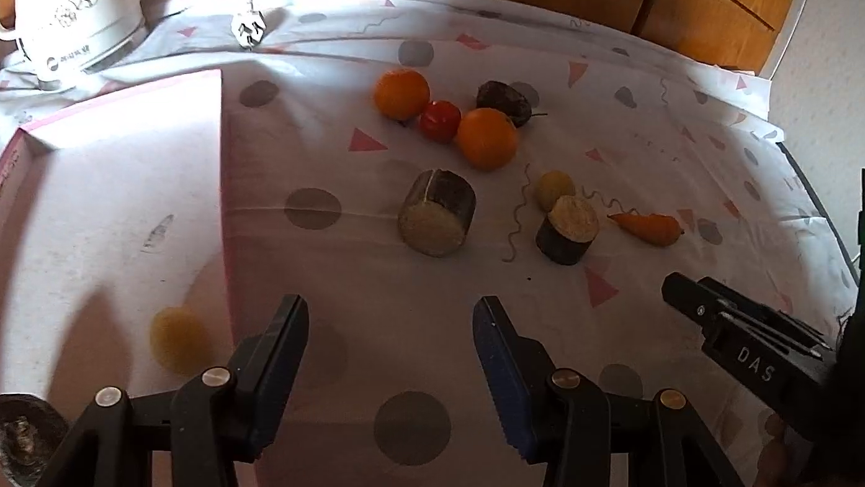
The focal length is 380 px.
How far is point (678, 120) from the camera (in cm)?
33.8
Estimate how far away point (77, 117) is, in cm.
20.6
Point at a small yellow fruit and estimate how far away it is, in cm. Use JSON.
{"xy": [180, 339], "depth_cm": 12.4}
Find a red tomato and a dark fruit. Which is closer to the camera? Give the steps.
Red tomato: pixel (442, 117), depth ≈ 23.9 cm
Dark fruit: pixel (497, 95), depth ≈ 26.9 cm
Comparison: 23.9 < 26.9
Closer to the camera: red tomato
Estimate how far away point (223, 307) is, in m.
0.155
